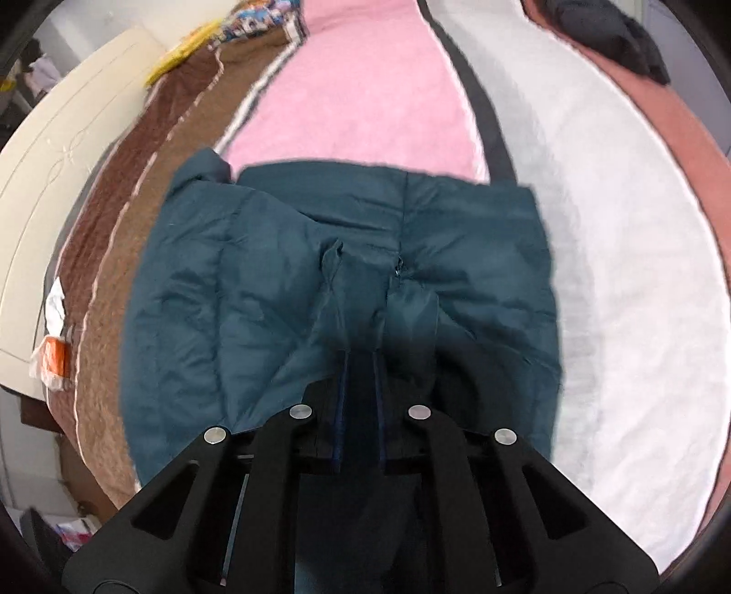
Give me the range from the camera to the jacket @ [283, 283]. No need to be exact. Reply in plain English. In camera coordinates, the jacket @ [283, 283] has a depth of 6 inches.
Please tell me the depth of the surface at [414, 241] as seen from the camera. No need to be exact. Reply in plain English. The camera is separated from the surface at [414, 241] by 6 inches.
